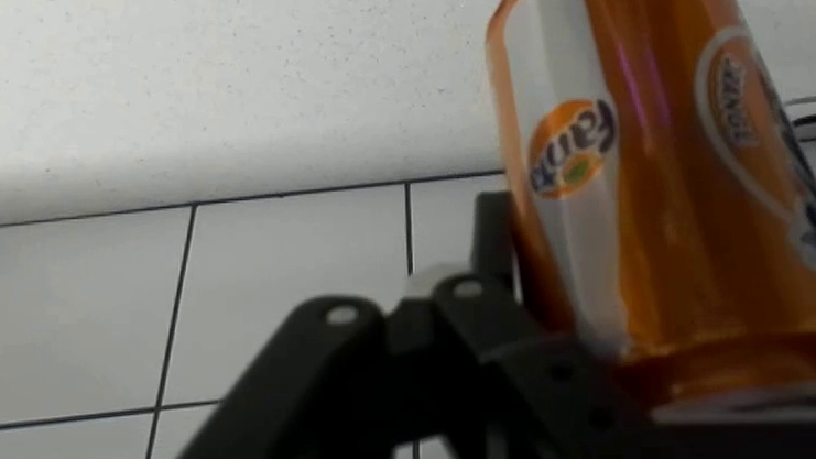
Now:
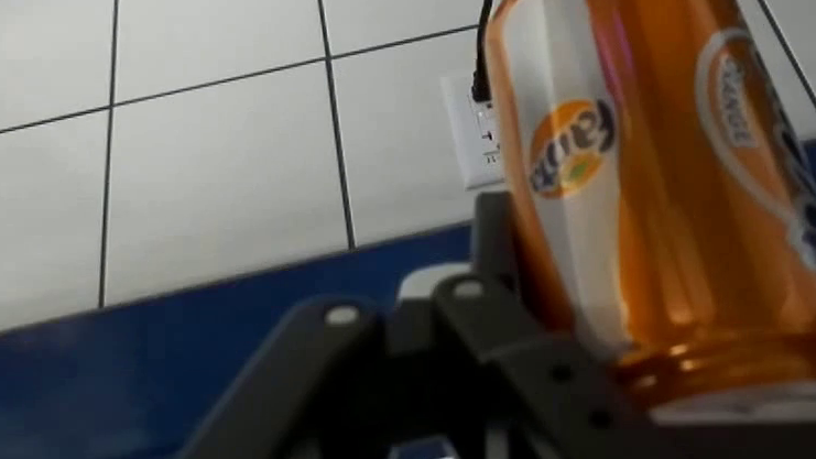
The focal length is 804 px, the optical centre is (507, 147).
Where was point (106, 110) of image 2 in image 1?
[151, 413]
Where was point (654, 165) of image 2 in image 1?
moved
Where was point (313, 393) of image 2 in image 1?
on the gripper
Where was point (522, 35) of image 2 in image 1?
moved
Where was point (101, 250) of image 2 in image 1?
out of view
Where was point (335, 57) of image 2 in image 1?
hidden
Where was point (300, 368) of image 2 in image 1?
on the gripper
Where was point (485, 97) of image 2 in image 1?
out of view
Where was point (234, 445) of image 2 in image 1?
on the gripper
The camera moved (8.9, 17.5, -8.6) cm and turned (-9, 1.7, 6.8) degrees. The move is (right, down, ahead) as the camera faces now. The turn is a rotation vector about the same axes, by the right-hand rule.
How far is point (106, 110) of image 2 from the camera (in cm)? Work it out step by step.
In image 1: (151, 413)
Lens distortion: small
Without the rotation = (151, 413) rotated by (9, -1.7, -6.8) degrees = (164, 321)
Shift in y = 321 - 110 = 211 px
Pixels from centre = 321 - 147 = 174 px
Depth = (focal length * move down - pixels from centre * move ahead) / shift = (804 * 17.5 - 174 * (-8.6)) / 211 = (14070 - (-1496.4)) / 211 = 15566.4 / 211 = 73.8 cm
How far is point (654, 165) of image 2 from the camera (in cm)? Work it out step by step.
In image 1: it moved, so can't triangulate
Depth by eye ~ 13.5 cm
